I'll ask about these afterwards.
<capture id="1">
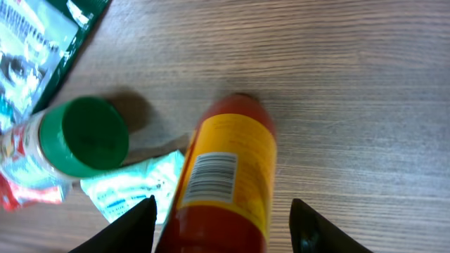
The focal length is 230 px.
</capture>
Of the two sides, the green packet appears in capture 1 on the left.
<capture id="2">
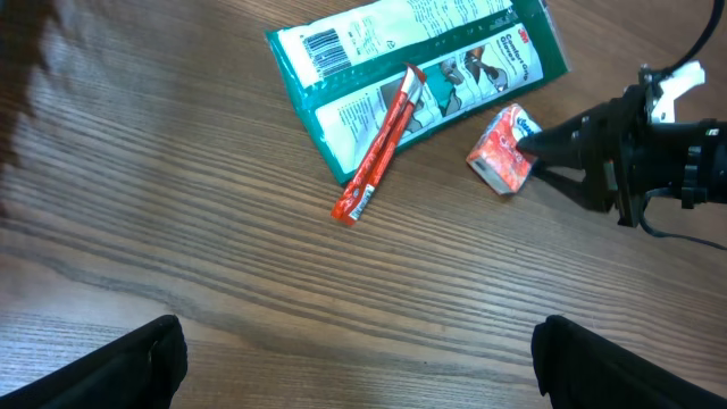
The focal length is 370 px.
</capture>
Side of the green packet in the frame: right.
